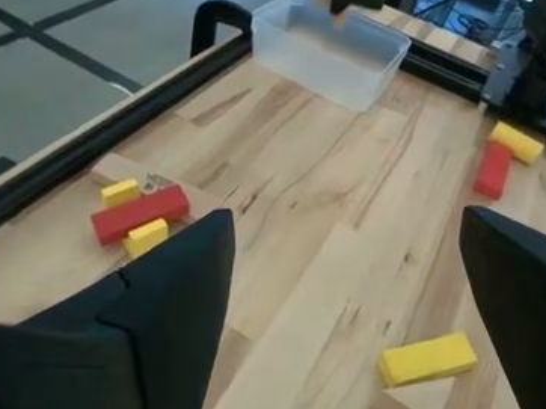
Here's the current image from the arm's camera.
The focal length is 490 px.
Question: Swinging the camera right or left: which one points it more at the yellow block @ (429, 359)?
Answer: right

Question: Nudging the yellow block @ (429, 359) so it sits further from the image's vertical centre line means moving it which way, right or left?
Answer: right

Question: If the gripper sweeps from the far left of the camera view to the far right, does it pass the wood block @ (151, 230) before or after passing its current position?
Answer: before

